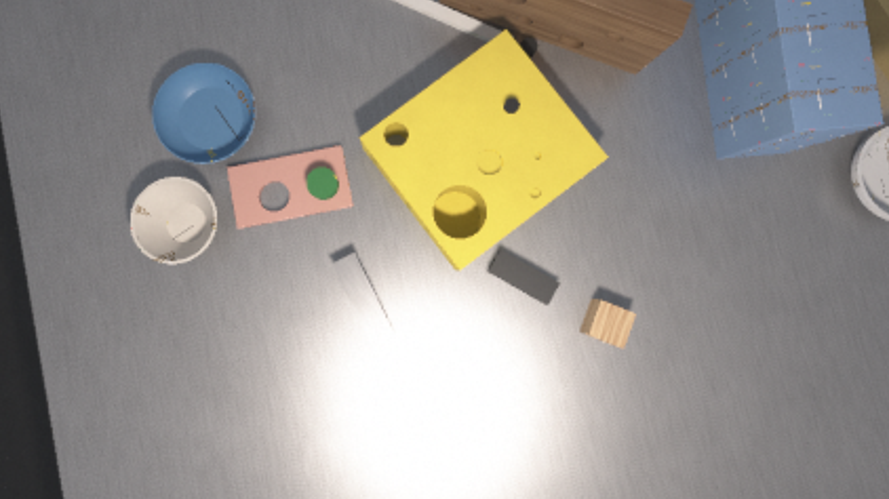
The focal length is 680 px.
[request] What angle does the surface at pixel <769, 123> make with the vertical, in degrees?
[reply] 0
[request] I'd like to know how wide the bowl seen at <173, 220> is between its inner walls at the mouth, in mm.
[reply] 75
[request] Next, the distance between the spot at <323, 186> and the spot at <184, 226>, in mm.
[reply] 146
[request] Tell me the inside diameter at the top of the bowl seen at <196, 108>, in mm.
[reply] 96
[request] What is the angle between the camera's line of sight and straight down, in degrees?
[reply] 4
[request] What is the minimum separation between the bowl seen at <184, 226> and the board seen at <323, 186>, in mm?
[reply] 21
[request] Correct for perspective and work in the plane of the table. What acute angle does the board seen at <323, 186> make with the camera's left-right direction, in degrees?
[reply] 11
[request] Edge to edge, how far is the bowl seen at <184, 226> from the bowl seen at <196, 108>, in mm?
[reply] 18
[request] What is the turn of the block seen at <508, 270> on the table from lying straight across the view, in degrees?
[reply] 30
